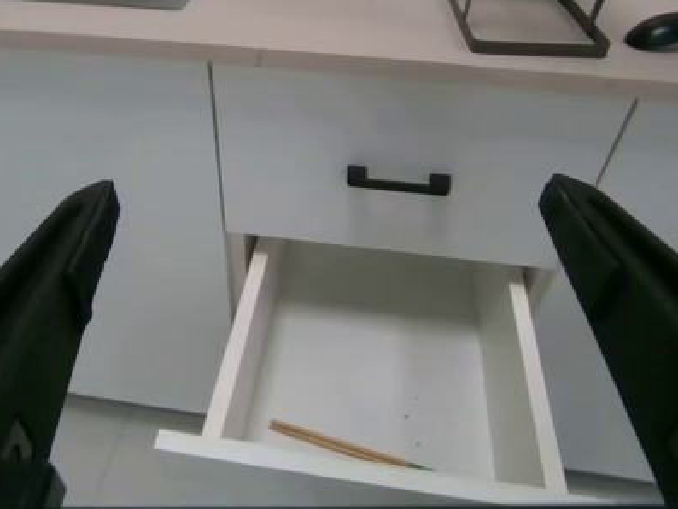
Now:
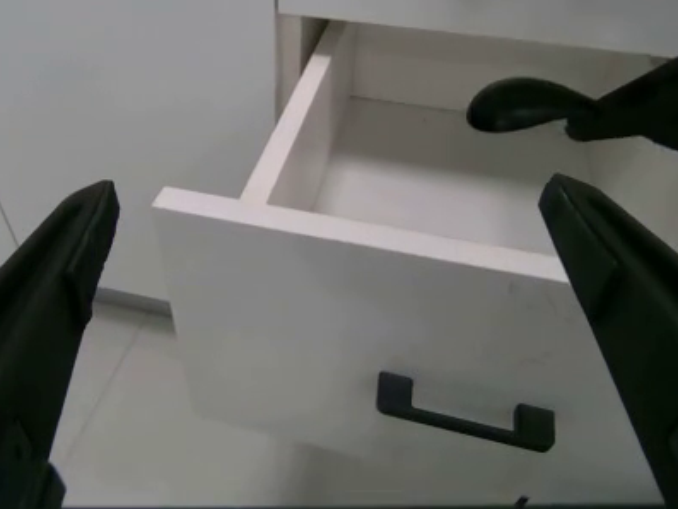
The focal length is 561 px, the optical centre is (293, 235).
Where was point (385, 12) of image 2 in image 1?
[304, 236]
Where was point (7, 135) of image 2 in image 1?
hidden
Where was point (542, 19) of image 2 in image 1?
[414, 243]
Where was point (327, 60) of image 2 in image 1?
[265, 256]
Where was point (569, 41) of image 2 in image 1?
[434, 255]
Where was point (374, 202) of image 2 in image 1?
[309, 347]
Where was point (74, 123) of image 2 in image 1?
hidden
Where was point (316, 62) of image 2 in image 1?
[258, 258]
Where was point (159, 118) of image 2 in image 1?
[138, 292]
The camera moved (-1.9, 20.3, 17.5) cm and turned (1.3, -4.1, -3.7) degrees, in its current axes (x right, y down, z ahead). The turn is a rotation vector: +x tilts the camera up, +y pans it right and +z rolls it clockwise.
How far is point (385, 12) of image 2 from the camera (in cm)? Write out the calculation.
In image 1: (304, 236)
Lens distortion: small
Without the rotation = (304, 236) rotated by (-1.3, 4.1, 3.7) degrees = (344, 251)
Shift in y = 251 − 12 = 239 px
Pixels from centre = 251 − 235 = 16 px
Depth = (focal length × move down − pixels from centre × move ahead) ÷ shift = (561 × 20.3 − 16 × 17.5) ÷ 239 = (11388.3 − 280) ÷ 239 = 11108.3 ÷ 239 = 46.5 cm
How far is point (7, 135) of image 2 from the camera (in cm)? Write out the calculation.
In image 1: hidden, so can't triangulate
Estimated depth ≈ 65.1 cm
